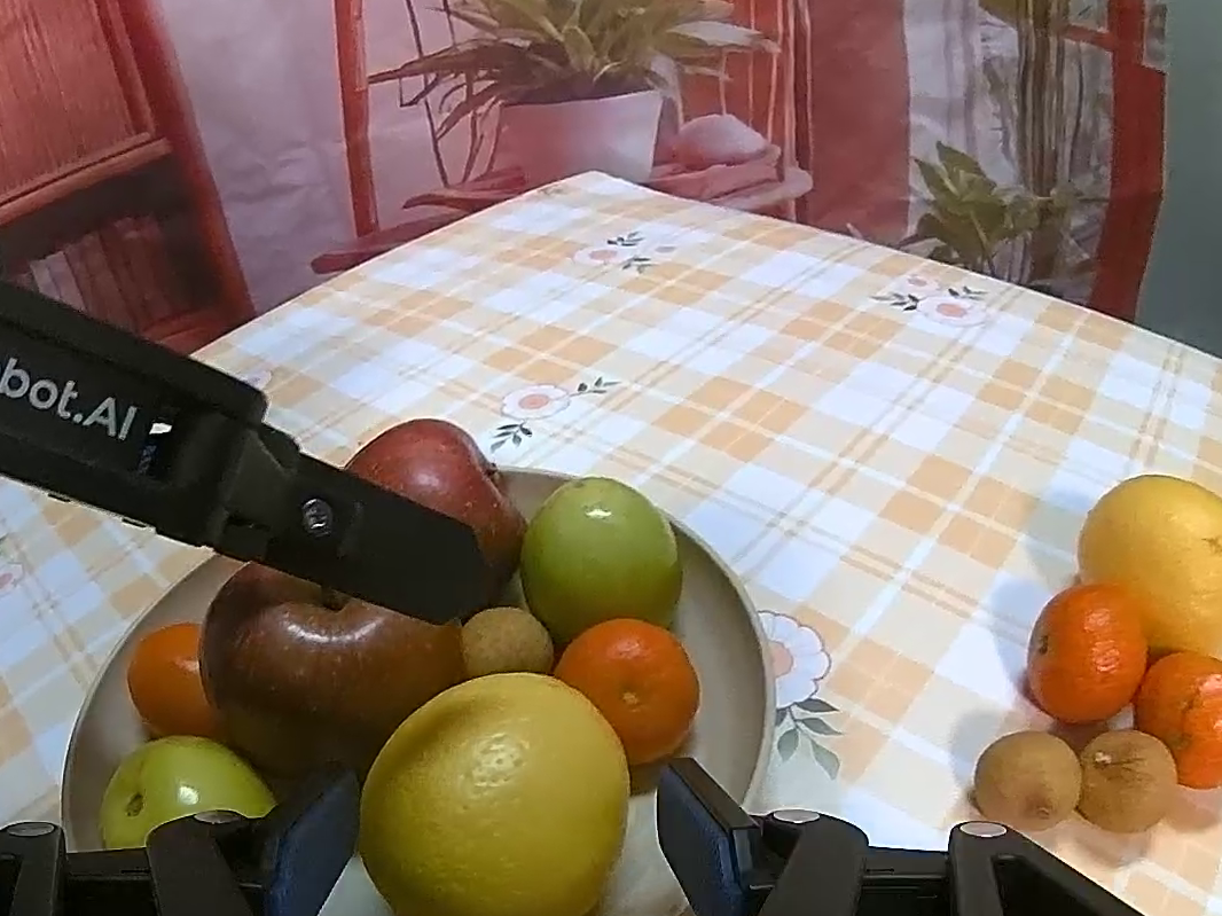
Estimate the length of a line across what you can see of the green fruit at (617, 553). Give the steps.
Actual size ≈ 4.3 cm
Edge pixels: (520, 571), (676, 543)
Apparent size = √((676 − 520)² + (571 − 543)²) = 158 px
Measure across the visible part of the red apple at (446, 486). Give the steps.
Actual size ≈ 5.4 cm
Edge pixels: (386, 430), (519, 555)
Apparent size = √((519 − 386)² + (555 − 430)²) = 183 px
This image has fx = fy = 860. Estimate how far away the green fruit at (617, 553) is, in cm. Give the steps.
Distance from the camera = focal length × actual size ÷ apparent size = 860 × 4.3 ÷ 158 = 23.4 cm
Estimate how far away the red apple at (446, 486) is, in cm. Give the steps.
Distance from the camera = focal length × actual size ÷ apparent size = 860 × 5.4 ÷ 183 = 25.4 cm
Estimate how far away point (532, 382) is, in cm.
39.0
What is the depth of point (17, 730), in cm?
27.1
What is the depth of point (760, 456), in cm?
31.9
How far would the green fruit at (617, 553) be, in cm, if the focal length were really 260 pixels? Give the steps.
Distance from the camera = focal length × actual size ÷ apparent size = 260 × 4.3 ÷ 158 = 7.1 cm
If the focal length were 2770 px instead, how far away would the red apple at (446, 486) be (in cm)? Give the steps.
Distance from the camera = focal length × actual size ÷ apparent size = 2770 × 5.4 ÷ 183 = 81.7 cm
